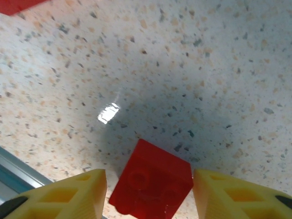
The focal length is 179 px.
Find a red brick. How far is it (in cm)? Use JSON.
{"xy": [152, 185], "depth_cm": 8.2}
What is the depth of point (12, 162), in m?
0.118
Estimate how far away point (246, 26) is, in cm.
7.8
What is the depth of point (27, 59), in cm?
9.8
